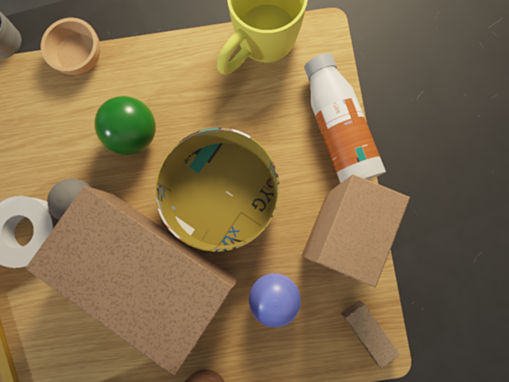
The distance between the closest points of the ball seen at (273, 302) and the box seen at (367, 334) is 4.3 centimeters.
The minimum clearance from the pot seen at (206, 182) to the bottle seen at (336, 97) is 5.7 centimeters.
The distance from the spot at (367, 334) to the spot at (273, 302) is 9.4 centimeters.
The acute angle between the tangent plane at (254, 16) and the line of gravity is 90 degrees.
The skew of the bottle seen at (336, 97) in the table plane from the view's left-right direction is 71 degrees.
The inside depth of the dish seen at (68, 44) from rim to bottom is 1.7 centimeters.
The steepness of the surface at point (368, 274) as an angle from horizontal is 0 degrees.
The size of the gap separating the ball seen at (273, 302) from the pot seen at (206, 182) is 3.4 centimeters.
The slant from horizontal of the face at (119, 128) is 24 degrees.
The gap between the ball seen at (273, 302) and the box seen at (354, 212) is 2.4 centimeters.
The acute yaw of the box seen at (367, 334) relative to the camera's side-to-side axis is 55 degrees.
